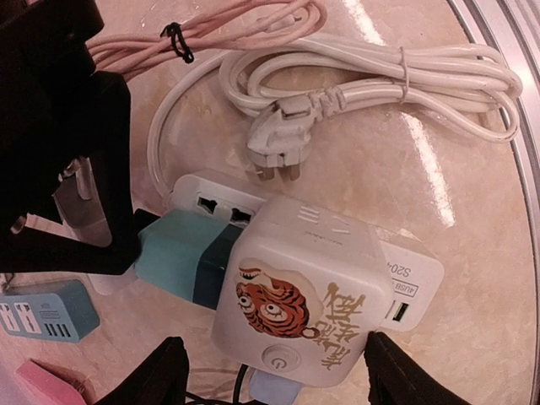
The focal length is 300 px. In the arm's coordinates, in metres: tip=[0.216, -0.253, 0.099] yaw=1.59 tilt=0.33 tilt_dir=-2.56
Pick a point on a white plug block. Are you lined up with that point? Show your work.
White plug block: pixel (306, 291)
Spot straight below the gripper: (278, 338)
Gap right in the image ≈ 0.009 m
Gap up in the image ≈ 0.020 m
Image right, in the arm's axes = (cos(yaw), sin(yaw)) = (cos(1.59), sin(1.59)) = (-0.019, 1.000)
Image up, in the arm's axes = (-sin(yaw), cos(yaw)) = (-1.000, -0.019)
Move = gap right × image right + gap up × image up = 0.009 × (-0.019, 1.000) + 0.020 × (-1.000, -0.019) = (-0.020, 0.009) m
Target = tip + move = (0.216, -0.253) + (-0.020, 0.009) = (0.196, -0.244) m
Length of the move = √((-0.020)² + 0.009²) = 0.022 m
Lined up (within 0.02 m)? 0.022 ≥ 0.02, so no
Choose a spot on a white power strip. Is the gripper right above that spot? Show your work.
White power strip: pixel (222, 197)
Spot straight below the gripper: (278, 338)
Gap right in the image ≈ -0.039 m
Gap up in the image ≈ 0.042 m
Image right, in the arm's axes = (cos(yaw), sin(yaw)) = (cos(1.59), sin(1.59)) = (-0.019, 1.000)
Image up, in the arm's axes = (-sin(yaw), cos(yaw)) = (-1.000, -0.019)
Move = gap right × image right + gap up × image up = -0.039 × (-0.019, 1.000) + 0.042 × (-1.000, -0.019) = (-0.041, -0.040) m
Target = tip + move = (0.216, -0.253) + (-0.041, -0.040) = (0.175, -0.293) m
Length of the move = √((-0.041)² + (-0.040)²) = 0.057 m
Lined up (within 0.02 m)? 0.057 ≥ 0.02, so no
